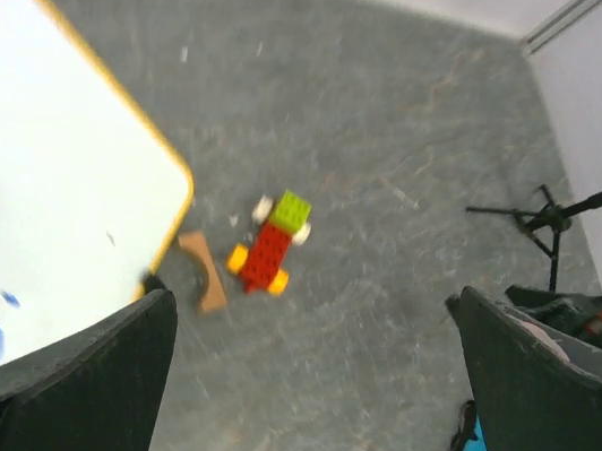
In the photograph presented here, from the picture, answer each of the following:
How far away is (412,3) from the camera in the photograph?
2.536 ft

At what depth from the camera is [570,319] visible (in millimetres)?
310

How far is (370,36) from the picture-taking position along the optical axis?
70.6cm

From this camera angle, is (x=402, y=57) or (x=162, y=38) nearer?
(x=162, y=38)

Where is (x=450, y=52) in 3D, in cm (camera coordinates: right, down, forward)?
(24.0, -27.7, 77.8)

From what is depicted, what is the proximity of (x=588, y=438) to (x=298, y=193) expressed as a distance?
0.50 metres

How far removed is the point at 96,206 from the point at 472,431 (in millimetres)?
462

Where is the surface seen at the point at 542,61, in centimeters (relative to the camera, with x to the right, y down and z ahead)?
(45.0, -30.5, 89.5)

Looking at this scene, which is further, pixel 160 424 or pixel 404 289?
pixel 404 289

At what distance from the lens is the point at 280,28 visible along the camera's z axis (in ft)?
2.09

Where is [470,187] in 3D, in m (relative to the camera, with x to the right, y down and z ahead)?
(0.244, -0.055, 0.696)

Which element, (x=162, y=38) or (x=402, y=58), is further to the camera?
(x=402, y=58)

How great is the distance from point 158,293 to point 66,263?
0.867 ft

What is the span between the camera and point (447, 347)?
587 millimetres

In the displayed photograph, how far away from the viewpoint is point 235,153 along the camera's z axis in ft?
1.80

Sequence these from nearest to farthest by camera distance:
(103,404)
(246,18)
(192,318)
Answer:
1. (103,404)
2. (192,318)
3. (246,18)

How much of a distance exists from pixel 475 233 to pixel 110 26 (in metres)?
0.52

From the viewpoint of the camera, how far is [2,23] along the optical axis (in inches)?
12.61

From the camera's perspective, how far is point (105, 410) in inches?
3.94

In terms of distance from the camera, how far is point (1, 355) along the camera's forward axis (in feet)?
1.08

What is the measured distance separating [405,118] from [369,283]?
0.26 m

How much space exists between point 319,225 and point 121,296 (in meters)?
0.24

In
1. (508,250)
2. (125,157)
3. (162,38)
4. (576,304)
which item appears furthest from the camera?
(508,250)
